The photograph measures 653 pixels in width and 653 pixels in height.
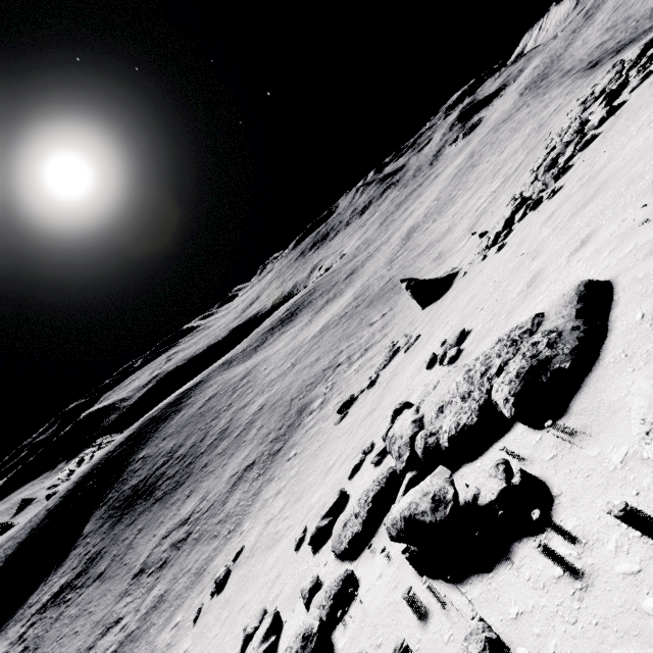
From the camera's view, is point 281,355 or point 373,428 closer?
point 373,428

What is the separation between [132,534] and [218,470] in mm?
11884

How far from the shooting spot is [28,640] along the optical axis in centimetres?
2741

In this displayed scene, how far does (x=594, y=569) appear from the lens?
73.2 inches

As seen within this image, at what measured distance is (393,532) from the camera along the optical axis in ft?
11.8

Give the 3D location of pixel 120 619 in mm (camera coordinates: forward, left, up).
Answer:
(20266, 12761, -18207)

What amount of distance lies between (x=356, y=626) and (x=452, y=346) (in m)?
6.03

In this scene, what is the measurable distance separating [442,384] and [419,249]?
31938 mm

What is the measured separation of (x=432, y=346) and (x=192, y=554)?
1957 cm

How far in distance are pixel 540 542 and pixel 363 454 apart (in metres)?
7.32

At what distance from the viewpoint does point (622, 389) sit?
8.42 feet

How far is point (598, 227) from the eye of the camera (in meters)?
5.41

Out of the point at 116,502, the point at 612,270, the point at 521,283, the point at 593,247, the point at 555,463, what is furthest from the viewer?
the point at 116,502

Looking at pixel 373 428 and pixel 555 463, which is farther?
pixel 373 428

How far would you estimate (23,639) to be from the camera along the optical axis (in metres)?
28.1

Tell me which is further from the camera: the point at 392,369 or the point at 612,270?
the point at 392,369

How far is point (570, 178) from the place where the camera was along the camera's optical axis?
10148 mm

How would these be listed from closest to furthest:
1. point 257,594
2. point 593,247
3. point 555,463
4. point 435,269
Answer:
point 555,463
point 593,247
point 257,594
point 435,269

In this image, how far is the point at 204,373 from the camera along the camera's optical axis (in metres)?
68.6

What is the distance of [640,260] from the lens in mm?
3615

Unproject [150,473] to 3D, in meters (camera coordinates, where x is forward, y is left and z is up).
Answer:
(38.91, 20.97, -17.57)

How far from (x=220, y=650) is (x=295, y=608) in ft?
16.1

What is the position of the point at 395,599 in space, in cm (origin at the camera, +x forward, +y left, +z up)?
(342, -72, -286)
